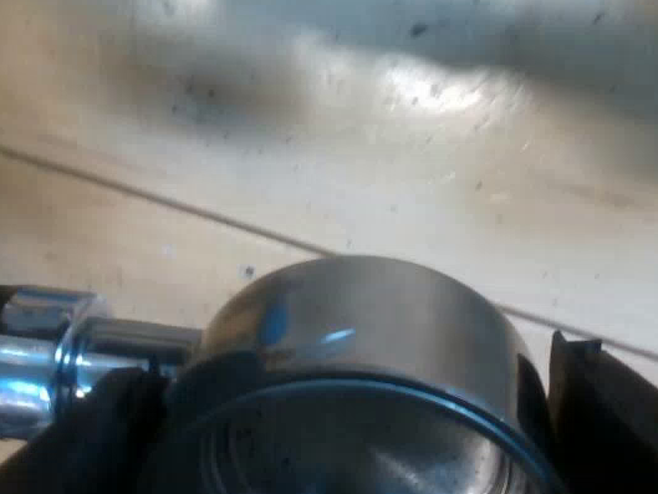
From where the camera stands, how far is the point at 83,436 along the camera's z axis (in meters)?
0.085

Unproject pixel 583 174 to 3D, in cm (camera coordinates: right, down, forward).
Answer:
(7.1, -2.0, 21.2)

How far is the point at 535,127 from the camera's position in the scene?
8.34 inches

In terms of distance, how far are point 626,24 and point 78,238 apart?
0.214 metres

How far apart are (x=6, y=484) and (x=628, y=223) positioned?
0.595ft

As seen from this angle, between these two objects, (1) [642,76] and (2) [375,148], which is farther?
(2) [375,148]

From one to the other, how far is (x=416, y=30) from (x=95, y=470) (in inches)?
6.44

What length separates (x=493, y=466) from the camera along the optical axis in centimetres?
12.5

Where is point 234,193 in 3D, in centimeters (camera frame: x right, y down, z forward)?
(-3.3, -1.9, 26.4)

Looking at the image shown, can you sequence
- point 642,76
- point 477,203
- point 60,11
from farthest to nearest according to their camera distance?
point 60,11 → point 477,203 → point 642,76

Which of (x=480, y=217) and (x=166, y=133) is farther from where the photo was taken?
(x=166, y=133)

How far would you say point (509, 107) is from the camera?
21.2 centimetres

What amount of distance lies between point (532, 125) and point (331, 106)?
2.42 inches

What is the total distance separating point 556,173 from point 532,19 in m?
0.043

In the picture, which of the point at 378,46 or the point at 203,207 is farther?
the point at 203,207

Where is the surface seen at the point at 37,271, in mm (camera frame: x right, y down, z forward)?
(-122, 11, 324)

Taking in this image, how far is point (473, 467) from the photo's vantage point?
0.413 feet

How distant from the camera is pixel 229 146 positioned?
257mm

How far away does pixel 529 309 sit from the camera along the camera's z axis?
0.237 metres

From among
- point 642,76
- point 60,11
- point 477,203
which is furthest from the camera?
point 60,11

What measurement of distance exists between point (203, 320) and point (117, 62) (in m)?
0.100

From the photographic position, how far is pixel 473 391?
97 mm

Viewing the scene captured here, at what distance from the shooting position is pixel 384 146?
233mm
